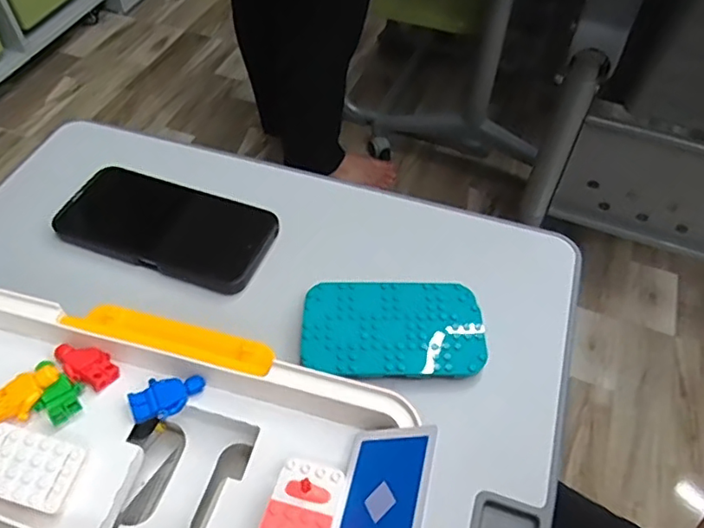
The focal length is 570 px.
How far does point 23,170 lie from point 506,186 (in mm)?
1039

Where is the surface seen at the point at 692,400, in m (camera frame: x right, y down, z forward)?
(0.628, 0.252, 1.046)

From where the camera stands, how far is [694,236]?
0.960 metres

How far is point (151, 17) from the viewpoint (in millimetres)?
1807

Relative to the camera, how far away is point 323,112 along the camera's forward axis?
114.2 cm

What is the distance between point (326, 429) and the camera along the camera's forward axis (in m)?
0.307

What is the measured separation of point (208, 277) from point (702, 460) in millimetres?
953

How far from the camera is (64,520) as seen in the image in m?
0.276

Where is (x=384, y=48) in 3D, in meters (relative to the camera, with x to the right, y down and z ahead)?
(0.094, -0.635, 1.673)

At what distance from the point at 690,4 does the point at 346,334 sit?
0.581 metres

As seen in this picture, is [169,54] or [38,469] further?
[169,54]

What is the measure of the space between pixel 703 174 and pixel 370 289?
0.699 metres

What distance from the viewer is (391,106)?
5.745ft

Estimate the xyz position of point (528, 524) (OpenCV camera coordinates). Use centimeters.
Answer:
(10.4, 15.4, 33.4)

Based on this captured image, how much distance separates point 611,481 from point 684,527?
0.120 meters

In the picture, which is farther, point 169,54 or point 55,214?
point 169,54

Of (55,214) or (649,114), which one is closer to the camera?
(55,214)

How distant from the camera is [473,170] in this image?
1.434m

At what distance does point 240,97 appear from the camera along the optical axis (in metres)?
1.556

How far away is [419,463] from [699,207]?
849mm

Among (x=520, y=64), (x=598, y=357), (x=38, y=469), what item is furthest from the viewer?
(x=520, y=64)

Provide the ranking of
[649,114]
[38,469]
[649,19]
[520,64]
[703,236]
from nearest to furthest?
[38,469], [649,19], [649,114], [703,236], [520,64]

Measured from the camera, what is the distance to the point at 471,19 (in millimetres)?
1176
